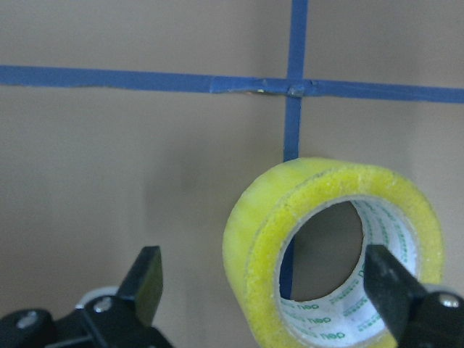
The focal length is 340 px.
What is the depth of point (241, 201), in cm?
19.8
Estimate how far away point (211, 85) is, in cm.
19.6
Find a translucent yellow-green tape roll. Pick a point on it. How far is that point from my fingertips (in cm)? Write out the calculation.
Where the fingertips would meet: pixel (262, 255), depth ~ 15.9 cm
Translucent yellow-green tape roll: pixel (399, 219), depth ~ 17.9 cm
Ahead = object depth - fingertip depth = 17.9 - 15.9 = 2.0 cm
Right of the fingertips ~ 7.4 cm
Down from the fingertips ~ -1.4 cm
Distance = sqrt(ahead**2 + right**2 + down**2) = sqrt(2.0**2 + 7.4**2 + (-1.4)**2) = 7.8 cm
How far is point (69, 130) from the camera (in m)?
0.18
